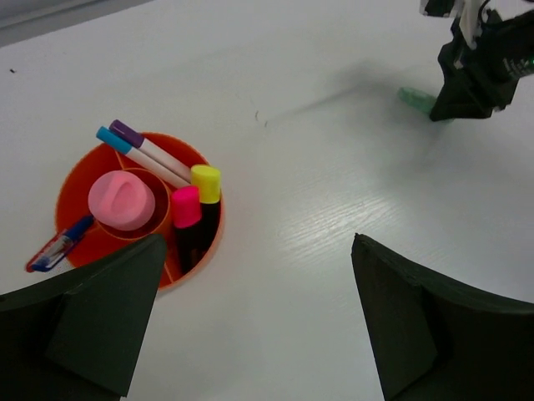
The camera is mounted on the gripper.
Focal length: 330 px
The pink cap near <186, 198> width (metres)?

0.025 m.

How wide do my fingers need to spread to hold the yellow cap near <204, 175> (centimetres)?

2.4 cm.

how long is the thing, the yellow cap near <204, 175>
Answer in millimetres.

34 mm.

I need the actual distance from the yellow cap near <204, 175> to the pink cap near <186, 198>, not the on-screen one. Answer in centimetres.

2.5 cm.

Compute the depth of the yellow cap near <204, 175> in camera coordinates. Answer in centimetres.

27.9 cm.

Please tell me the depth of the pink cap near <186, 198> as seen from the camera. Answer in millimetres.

276 mm.

